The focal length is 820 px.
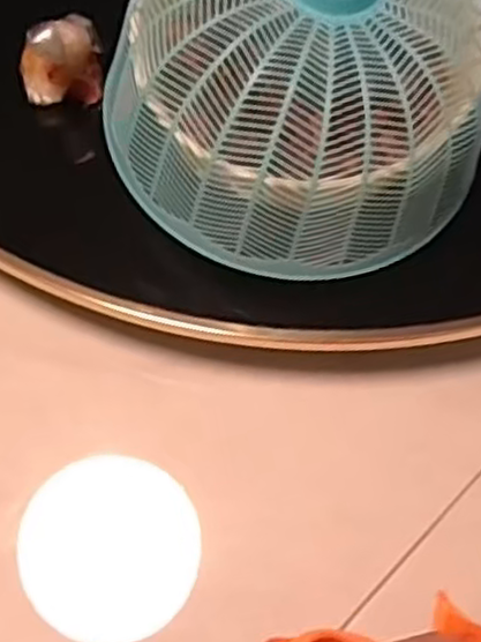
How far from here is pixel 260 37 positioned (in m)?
0.386

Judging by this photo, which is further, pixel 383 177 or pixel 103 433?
pixel 103 433

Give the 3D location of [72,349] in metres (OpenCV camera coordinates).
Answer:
(-0.109, 0.019, 0.527)

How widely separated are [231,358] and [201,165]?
0.158m

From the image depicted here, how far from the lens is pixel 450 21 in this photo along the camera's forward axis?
424 millimetres

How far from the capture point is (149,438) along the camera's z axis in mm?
524

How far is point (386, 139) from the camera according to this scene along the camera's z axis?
38.8 centimetres

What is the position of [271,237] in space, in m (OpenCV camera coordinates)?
(0.015, -0.042, 0.420)

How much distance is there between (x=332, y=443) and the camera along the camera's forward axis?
1.669ft

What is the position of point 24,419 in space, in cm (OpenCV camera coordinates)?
(-13.8, 6.3, 51.5)

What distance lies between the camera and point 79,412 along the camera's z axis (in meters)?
0.523

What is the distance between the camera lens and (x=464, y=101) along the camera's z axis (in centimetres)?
41.0

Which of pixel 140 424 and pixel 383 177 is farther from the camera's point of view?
pixel 140 424

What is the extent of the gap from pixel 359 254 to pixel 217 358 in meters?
0.133

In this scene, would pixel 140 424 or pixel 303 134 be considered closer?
pixel 303 134

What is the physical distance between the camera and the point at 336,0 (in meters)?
0.393

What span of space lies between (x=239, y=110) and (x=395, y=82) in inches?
2.85

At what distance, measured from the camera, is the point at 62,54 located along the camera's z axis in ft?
1.533

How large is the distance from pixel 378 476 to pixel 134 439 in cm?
15.7

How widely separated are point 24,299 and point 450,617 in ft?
1.065

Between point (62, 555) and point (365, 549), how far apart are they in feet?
0.606
